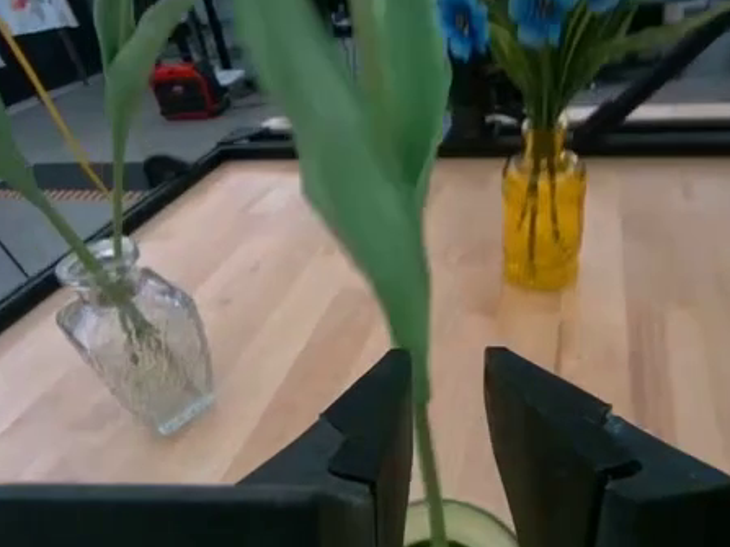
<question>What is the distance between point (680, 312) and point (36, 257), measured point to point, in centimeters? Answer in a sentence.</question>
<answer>Measured point to point, point (680, 312) and point (36, 257) are 288.6cm apart.</answer>
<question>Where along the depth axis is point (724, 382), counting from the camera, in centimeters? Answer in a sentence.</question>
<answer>Relative to the camera, point (724, 382) sits at a depth of 31.6cm.</answer>
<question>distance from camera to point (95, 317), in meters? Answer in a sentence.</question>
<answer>Looking through the camera, point (95, 317) is about 0.317m away.</answer>
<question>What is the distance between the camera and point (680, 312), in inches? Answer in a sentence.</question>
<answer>In camera coordinates, point (680, 312) has a depth of 14.7in.</answer>
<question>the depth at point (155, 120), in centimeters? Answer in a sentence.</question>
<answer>The depth of point (155, 120) is 426.8cm.</answer>
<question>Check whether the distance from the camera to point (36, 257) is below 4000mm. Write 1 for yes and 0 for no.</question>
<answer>1</answer>
